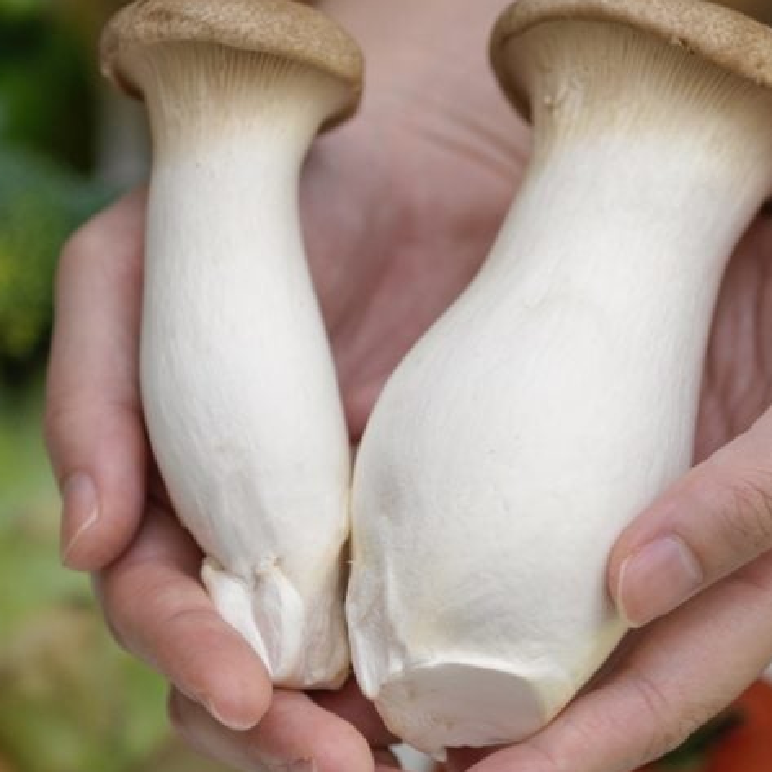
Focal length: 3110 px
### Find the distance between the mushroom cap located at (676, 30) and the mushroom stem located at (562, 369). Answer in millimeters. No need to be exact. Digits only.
55

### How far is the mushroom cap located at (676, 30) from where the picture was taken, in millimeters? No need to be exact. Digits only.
478

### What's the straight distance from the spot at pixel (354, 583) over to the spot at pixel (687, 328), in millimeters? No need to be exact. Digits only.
67

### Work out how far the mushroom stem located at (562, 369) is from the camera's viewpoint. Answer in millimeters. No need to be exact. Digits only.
481

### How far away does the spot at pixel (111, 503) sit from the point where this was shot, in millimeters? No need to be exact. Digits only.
499

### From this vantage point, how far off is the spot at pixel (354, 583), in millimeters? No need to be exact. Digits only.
485

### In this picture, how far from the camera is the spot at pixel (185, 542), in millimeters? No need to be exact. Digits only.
510

